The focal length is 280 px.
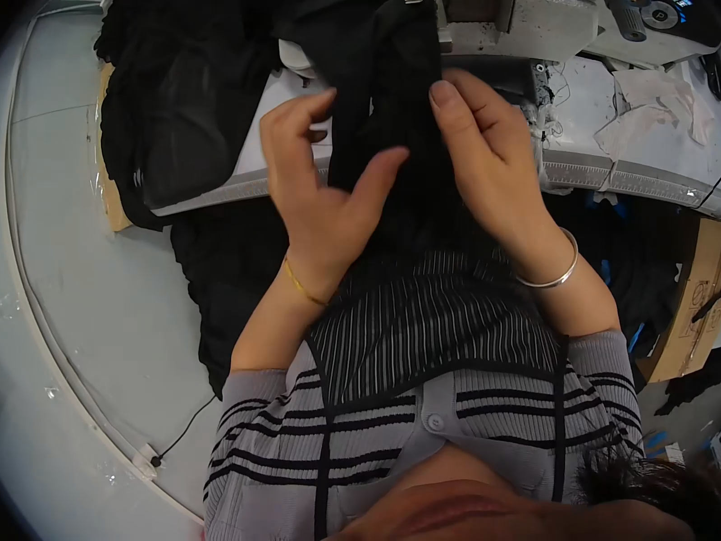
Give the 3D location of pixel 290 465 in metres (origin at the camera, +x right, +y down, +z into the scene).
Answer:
(-0.050, 0.135, 0.154)

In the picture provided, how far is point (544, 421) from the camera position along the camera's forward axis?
0.469 ft

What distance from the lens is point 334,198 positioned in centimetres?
18.4

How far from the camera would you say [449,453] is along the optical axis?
14.3cm

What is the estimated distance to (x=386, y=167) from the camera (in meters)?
0.17

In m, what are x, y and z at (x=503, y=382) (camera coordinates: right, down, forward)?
(0.105, 0.084, 0.174)

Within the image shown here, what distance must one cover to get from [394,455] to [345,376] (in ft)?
0.23

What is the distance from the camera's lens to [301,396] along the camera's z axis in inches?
7.91

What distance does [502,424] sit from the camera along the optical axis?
147 millimetres

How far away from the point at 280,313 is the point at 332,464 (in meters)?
0.17

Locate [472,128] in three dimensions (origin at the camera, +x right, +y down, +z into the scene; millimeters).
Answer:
(65, -83, 138)

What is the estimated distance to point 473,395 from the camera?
172 millimetres

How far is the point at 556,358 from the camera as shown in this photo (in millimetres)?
184

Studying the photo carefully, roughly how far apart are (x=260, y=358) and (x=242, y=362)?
0.117 ft

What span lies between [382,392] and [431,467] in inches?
2.57

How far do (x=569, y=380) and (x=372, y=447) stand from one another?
0.16 m

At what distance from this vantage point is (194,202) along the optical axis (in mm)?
359

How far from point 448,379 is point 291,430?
0.12m
